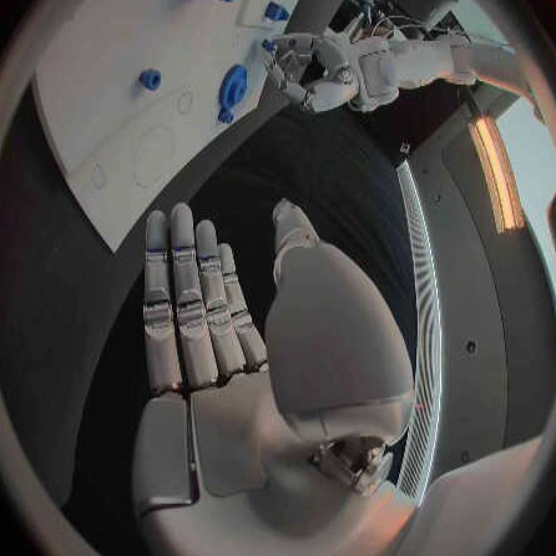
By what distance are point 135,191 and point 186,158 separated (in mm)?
100

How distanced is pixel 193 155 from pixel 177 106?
0.322 feet

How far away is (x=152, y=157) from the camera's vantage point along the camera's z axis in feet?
0.456

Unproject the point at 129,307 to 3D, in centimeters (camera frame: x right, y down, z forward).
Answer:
(-26.1, 4.3, 22.3)

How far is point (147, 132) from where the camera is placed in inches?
4.39

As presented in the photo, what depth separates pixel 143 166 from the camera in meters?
0.133

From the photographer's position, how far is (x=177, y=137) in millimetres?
161

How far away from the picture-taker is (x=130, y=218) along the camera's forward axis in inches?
5.93

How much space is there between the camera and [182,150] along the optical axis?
0.187m

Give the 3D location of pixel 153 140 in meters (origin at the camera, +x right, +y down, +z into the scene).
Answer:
(-0.133, -0.117, 0.126)

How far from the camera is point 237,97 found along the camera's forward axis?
200 mm

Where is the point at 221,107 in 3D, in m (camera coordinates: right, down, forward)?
(-0.091, -0.218, 0.206)

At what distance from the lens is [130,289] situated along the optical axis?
22.3 centimetres

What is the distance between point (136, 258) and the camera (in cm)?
21.5
